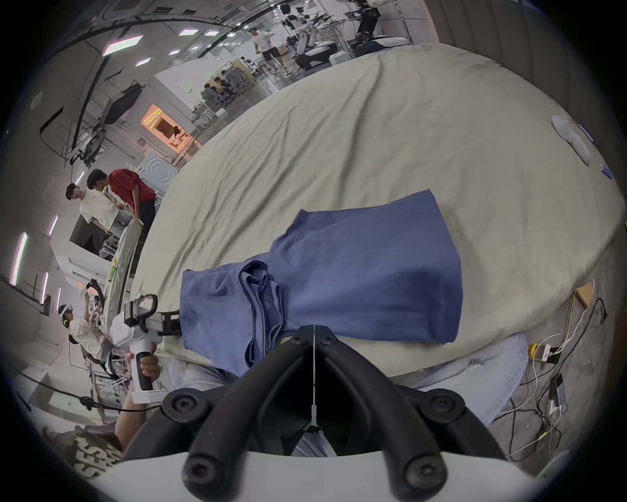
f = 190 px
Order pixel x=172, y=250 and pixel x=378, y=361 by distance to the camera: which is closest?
Pixel x=378, y=361
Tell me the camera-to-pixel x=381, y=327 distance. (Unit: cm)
15cm
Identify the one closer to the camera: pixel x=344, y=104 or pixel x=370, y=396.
Pixel x=370, y=396
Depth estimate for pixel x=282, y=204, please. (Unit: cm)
30cm
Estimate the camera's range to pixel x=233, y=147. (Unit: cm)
57cm
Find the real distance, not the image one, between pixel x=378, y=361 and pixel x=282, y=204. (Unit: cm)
26cm
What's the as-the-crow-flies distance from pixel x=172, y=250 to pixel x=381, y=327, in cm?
60cm
